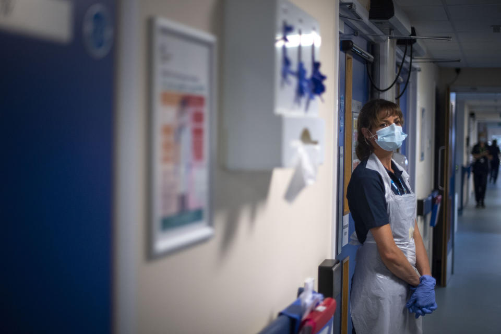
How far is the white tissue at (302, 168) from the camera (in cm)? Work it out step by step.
Edges: (300, 141), (290, 203)
Real size ~ 14.0 cm
Size in pixels = sqrt((300 - 290)**2 + (203 - 141)**2) = 63 px
Focal length ~ 490 px
Depth = focal length * real size / size in pixels = 490 * 14.0 / 63 = 108.9 cm
